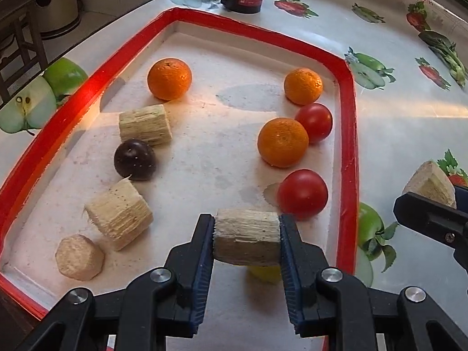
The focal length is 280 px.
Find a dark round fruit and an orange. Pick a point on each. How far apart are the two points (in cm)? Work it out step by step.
Dark round fruit: pixel (134, 160), depth ≈ 16.0 cm
Orange: pixel (282, 140), depth ≈ 18.7 cm
Difference across the image ≈ 9.3 cm
Depth difference = 18.7 - 16.0 = 2.7 cm
Distance = √(difference across the image² + depth difference²) = √(9.3² + 2.7²) = 9.7 cm
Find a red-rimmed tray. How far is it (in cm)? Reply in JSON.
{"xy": [245, 54], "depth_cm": 29.0}
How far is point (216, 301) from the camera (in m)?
0.140
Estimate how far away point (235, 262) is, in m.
0.110
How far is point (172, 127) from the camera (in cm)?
20.9
